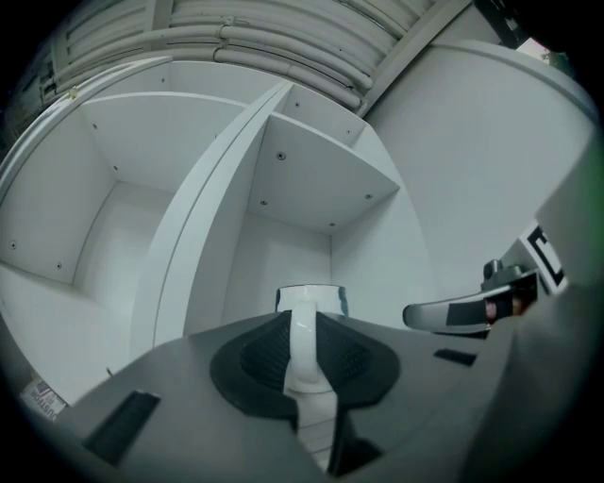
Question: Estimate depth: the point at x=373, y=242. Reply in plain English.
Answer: The z-distance from the camera to the point at x=373, y=242 is 278 mm.

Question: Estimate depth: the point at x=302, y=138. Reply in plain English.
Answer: The z-distance from the camera to the point at x=302, y=138 is 175 mm.

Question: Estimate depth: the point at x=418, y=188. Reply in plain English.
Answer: The z-distance from the camera to the point at x=418, y=188 is 514 mm.

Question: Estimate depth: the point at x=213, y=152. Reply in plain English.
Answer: The z-distance from the camera to the point at x=213, y=152 is 92 mm.

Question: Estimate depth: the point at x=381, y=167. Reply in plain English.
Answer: The z-distance from the camera to the point at x=381, y=167 is 293 mm.

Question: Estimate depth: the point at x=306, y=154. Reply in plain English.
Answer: The z-distance from the camera to the point at x=306, y=154 is 199 mm.

